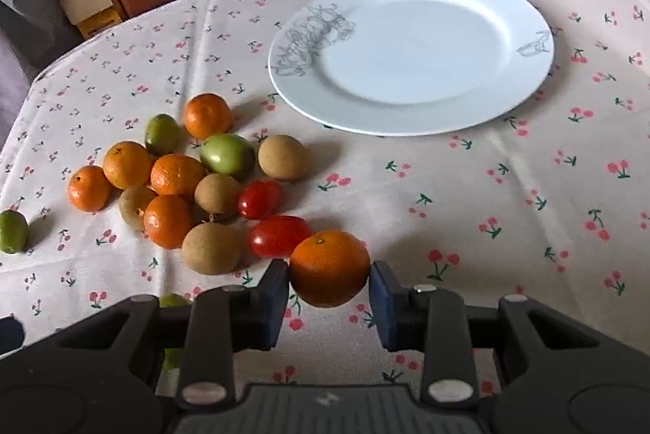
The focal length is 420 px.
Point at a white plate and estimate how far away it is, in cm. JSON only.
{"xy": [418, 53], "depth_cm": 28.6}
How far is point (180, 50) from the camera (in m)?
0.374
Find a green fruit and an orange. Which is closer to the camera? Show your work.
Green fruit: pixel (12, 231), depth: about 24.3 cm
Orange: pixel (330, 264), depth: about 13.3 cm
Compare the depths: 13.3 < 24.3
Closer: orange
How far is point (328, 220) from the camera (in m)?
0.217
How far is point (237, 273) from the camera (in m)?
0.208
